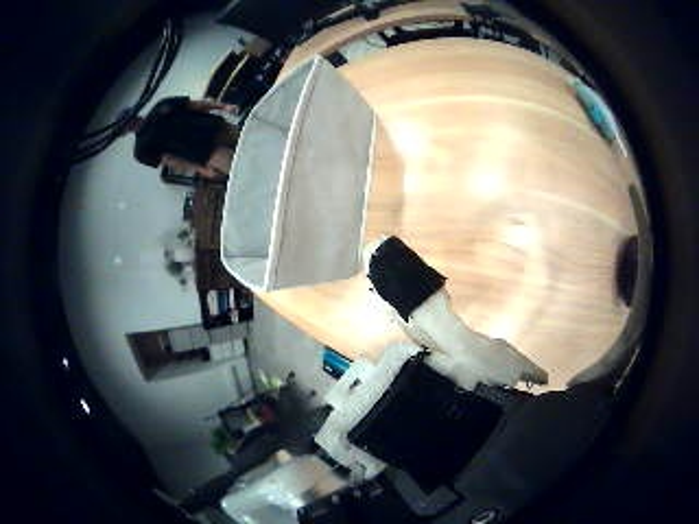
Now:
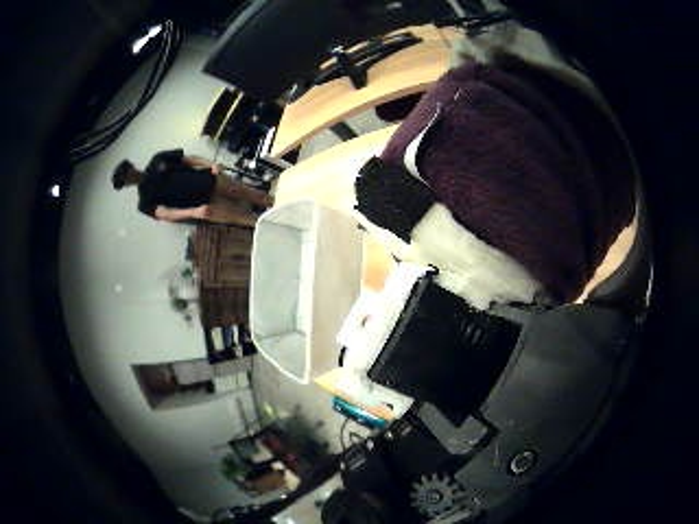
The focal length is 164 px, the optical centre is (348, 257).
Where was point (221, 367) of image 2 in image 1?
[217, 334]
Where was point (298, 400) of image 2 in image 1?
[292, 367]
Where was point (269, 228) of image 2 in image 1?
[255, 126]
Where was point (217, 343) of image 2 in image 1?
[212, 308]
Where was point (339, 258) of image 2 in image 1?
[338, 116]
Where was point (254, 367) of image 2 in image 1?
[250, 334]
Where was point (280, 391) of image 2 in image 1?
[275, 358]
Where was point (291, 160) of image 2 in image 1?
hidden
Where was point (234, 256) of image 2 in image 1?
hidden
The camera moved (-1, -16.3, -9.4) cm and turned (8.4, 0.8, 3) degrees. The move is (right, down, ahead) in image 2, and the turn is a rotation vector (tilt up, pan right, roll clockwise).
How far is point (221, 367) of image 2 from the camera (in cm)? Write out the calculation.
Same point in image 1: (217, 334)
Lens distortion: too large to triangulate
Depth ≈ 187.3 cm
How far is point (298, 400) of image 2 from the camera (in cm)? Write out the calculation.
Same point in image 1: (292, 367)
Lens distortion: too large to triangulate
Depth ≈ 163.7 cm
